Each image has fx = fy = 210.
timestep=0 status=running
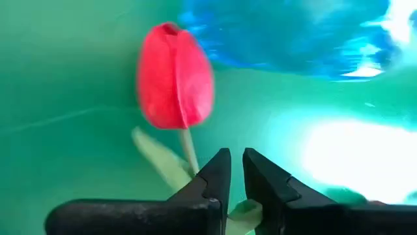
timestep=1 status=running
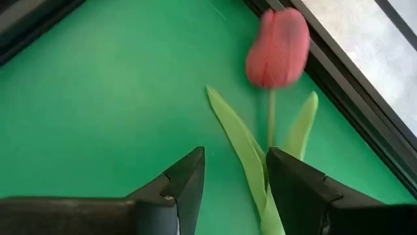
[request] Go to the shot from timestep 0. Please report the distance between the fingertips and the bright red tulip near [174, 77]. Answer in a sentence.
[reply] Measured from the fingertips, the bright red tulip near [174, 77] is 0.049 metres away.
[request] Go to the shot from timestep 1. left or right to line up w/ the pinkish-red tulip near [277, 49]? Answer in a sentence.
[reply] Aligning the TCP with the pinkish-red tulip near [277, 49] requires a shift to the right.
